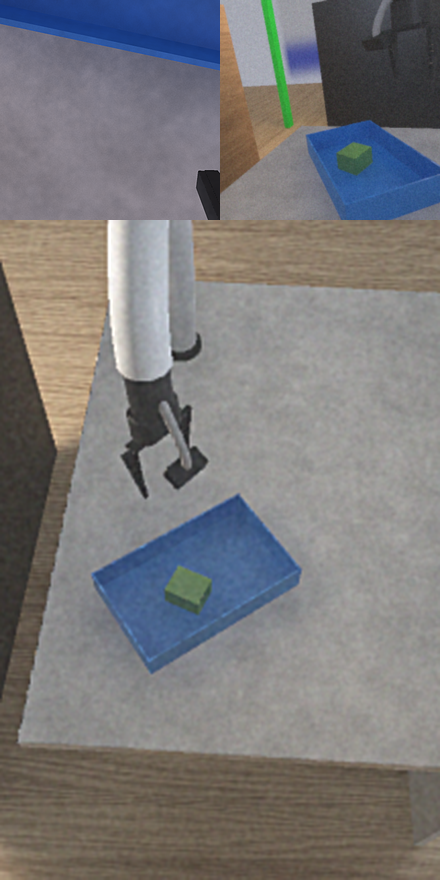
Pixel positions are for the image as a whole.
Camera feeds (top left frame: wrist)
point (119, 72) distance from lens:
0.26 metres
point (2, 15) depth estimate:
0.21 metres
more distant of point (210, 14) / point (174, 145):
Point (174, 145)
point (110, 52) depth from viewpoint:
0.26 metres
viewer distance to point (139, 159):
0.29 metres
